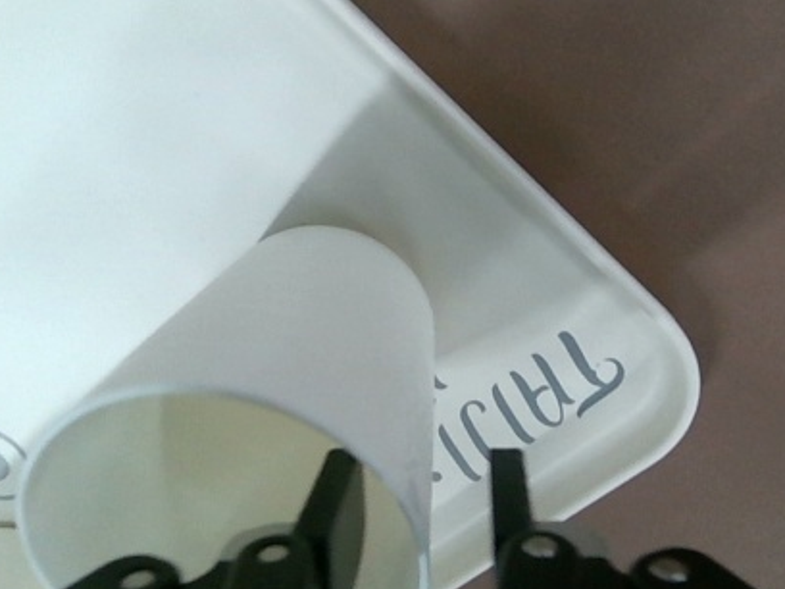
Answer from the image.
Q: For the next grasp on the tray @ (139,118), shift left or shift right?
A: Left.
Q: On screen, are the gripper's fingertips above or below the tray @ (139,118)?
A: Below.
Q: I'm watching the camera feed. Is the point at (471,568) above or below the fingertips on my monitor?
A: Below.
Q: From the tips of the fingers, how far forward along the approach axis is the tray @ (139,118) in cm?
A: 3.4 centimeters.
